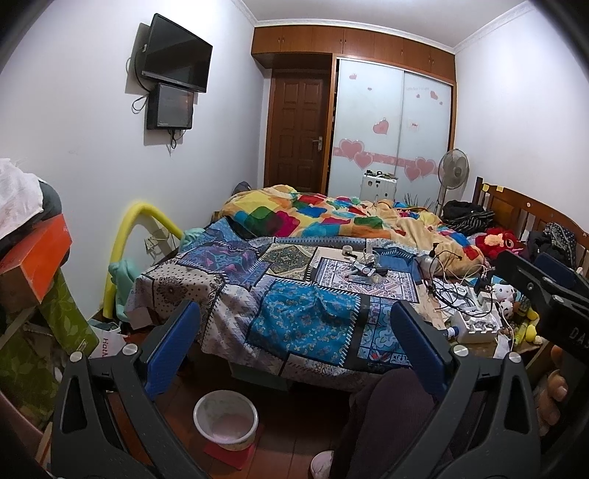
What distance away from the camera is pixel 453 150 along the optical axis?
168.4 cm

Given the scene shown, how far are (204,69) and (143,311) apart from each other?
63.68 inches

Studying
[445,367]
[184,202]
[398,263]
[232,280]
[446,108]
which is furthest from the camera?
[446,108]

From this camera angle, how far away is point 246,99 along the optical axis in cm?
226.4

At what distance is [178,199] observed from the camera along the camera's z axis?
1485mm

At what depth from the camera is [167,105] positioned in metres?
1.022

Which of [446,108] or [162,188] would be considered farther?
[446,108]

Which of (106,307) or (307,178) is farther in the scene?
(307,178)

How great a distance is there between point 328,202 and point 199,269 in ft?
3.262

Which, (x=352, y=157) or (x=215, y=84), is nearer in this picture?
(x=215, y=84)

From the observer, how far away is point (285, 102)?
274.0cm

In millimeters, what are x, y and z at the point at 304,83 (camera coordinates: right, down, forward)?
(127, -2110, 2586)

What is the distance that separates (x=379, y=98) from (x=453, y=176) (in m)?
1.161

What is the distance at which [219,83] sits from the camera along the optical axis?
5.313 feet

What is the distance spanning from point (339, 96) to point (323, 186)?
3.479 ft

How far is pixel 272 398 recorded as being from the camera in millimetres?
685

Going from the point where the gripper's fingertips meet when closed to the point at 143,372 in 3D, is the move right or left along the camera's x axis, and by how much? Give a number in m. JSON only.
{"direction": "left", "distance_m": 0.064}

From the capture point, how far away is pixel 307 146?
9.634 ft

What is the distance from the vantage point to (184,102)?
45.98 inches

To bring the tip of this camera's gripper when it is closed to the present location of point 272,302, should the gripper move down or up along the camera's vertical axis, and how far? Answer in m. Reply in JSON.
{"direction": "down", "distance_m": 0.127}

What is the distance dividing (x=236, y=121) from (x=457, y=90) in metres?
2.652

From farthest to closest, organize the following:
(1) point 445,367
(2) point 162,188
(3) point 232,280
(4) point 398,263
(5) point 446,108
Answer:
(5) point 446,108 → (2) point 162,188 → (4) point 398,263 → (3) point 232,280 → (1) point 445,367

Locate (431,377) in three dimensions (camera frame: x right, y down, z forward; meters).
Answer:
(0.060, 0.061, 0.072)

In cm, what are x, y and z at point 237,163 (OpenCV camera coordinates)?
(-65.4, -84.4, 243.1)

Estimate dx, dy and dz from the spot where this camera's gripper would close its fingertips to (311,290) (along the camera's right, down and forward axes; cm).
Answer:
(4.6, 10.7, 47.1)

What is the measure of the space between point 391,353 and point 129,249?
1.329m

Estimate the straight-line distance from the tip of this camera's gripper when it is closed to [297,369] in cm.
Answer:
46.4
